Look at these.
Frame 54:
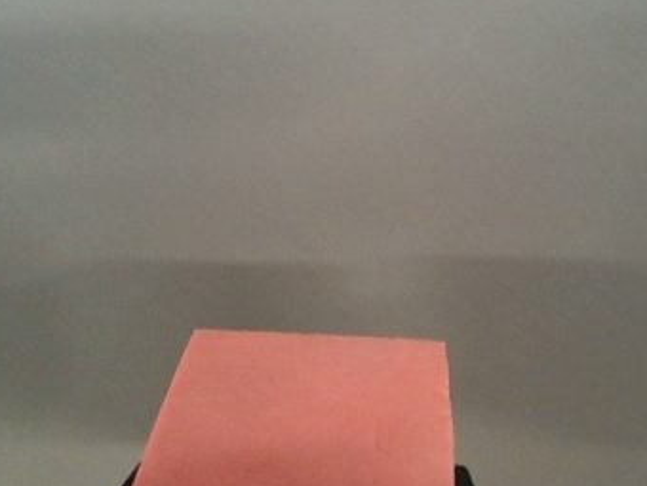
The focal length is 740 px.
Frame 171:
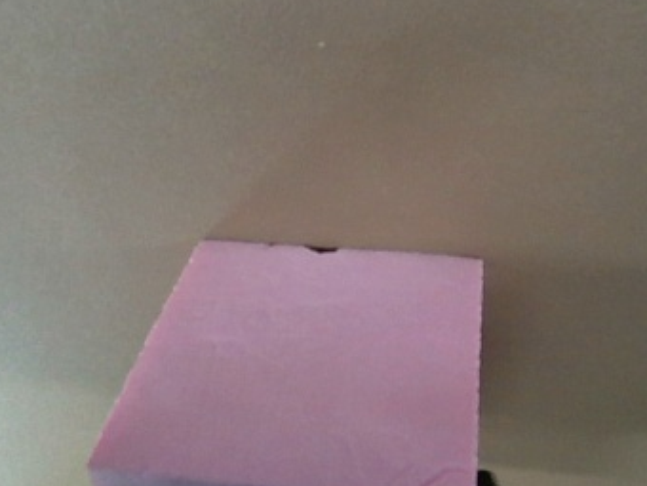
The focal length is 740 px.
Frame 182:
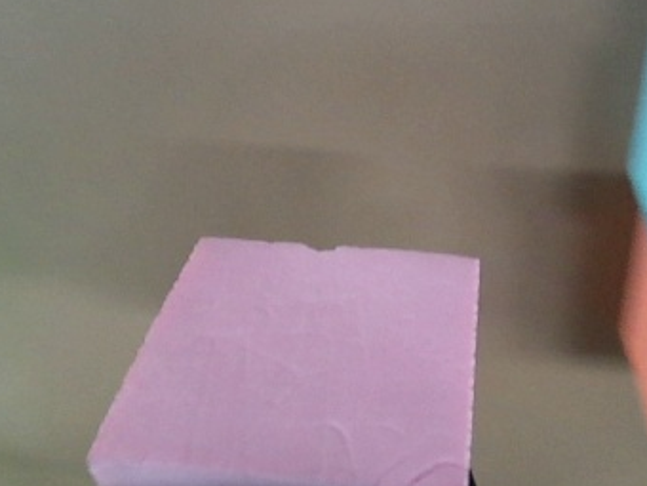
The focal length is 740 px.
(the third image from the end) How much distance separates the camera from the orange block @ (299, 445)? About 0.133 meters
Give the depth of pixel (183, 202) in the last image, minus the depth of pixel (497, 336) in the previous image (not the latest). 0.120 meters
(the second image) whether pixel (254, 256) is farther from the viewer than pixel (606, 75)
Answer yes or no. Yes
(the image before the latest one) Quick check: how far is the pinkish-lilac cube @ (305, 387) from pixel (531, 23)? About 0.072 meters
